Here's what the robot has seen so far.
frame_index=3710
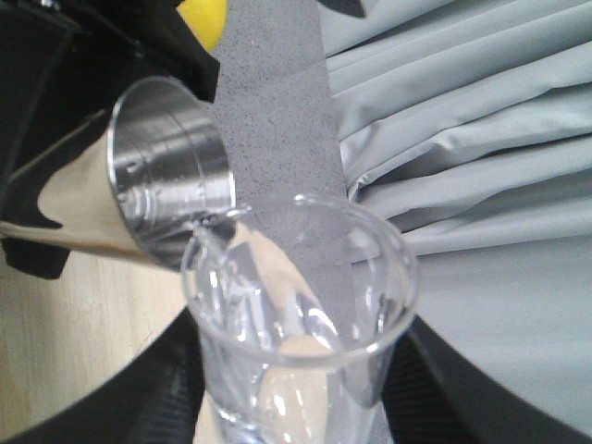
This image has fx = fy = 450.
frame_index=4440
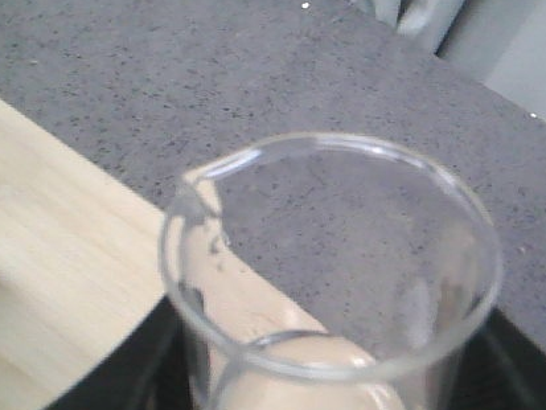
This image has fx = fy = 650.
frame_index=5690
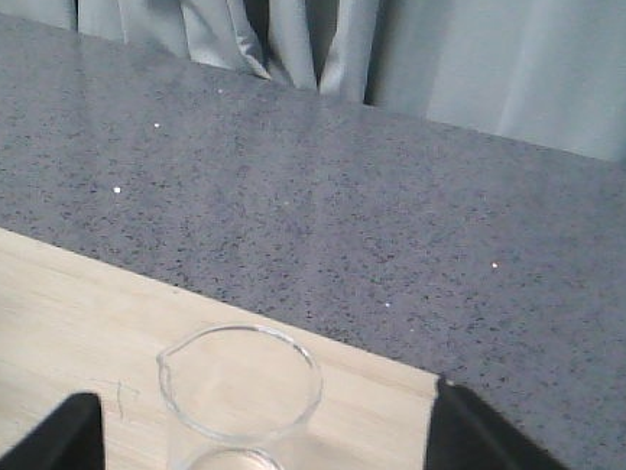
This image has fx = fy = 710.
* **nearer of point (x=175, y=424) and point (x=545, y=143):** Point (x=175, y=424).
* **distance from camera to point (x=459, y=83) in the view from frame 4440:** 52.7 cm.
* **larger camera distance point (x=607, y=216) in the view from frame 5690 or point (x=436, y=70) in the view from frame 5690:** Point (x=436, y=70) in the view from frame 5690.
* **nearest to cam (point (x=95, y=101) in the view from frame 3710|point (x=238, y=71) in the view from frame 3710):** Point (x=95, y=101) in the view from frame 3710.
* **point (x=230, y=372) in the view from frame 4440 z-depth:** 9.4 cm.
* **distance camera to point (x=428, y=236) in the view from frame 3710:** 55.4 cm.
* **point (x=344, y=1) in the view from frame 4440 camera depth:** 55.6 cm.
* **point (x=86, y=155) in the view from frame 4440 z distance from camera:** 35.6 cm.
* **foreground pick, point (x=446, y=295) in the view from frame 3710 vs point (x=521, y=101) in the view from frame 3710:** Point (x=521, y=101) in the view from frame 3710.
